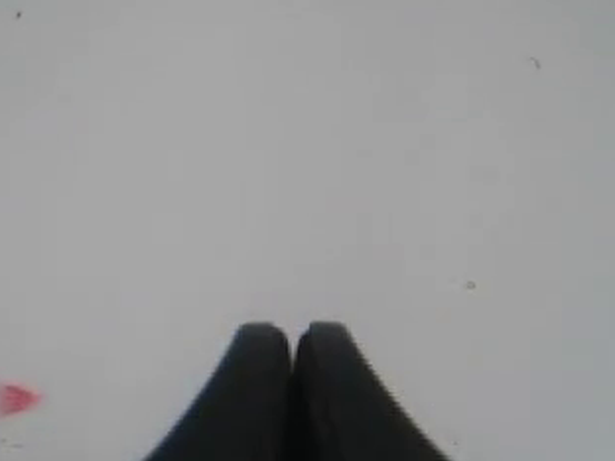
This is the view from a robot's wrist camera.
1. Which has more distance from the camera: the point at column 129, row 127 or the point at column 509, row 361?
The point at column 129, row 127 is the farther one.
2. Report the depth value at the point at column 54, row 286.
The camera is 41.8 cm from the point at column 54, row 286.
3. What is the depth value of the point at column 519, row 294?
Estimated at 36.8 cm.
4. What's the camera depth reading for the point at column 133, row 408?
Roughly 38.1 cm from the viewpoint.
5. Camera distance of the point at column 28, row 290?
About 42.0 cm.
